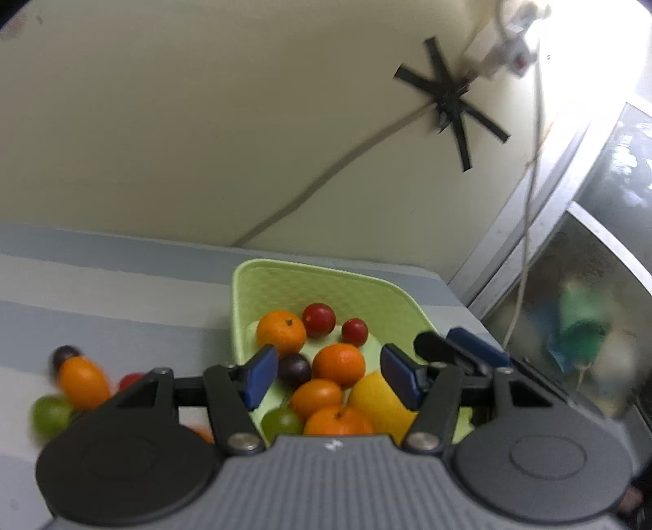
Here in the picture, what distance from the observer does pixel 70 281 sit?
0.189m

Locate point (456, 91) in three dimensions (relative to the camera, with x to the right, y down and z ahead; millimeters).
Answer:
(150, -228, 292)

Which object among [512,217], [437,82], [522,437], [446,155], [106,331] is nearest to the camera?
[522,437]

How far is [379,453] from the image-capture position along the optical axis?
0.056 m

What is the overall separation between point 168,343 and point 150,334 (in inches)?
0.64

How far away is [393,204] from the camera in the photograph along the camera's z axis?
0.396 meters

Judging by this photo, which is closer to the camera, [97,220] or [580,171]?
[97,220]

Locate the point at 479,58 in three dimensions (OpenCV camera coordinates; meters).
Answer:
(0.166, -0.249, 0.243)

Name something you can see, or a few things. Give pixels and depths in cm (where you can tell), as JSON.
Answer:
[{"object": "dark fruit", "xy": [65, 354]}, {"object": "yellow lemon", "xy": [377, 402], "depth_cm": 17.5}, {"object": "green fruit", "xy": [51, 414]}, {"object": "green grape", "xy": [281, 421]}, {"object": "dark plum", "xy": [294, 369], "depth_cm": 20.0}, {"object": "light green basket", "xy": [285, 281], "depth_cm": 25.0}]

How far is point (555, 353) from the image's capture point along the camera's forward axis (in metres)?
0.443

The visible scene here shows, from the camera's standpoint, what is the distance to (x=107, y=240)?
0.253 metres

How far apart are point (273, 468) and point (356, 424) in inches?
4.48

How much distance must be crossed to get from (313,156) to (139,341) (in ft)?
0.808

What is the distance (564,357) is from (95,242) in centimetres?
72.0

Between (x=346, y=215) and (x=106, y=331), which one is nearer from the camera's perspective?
(x=106, y=331)

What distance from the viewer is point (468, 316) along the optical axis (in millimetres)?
446

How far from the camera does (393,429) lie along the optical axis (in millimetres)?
165

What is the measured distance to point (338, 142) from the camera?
30.5 cm
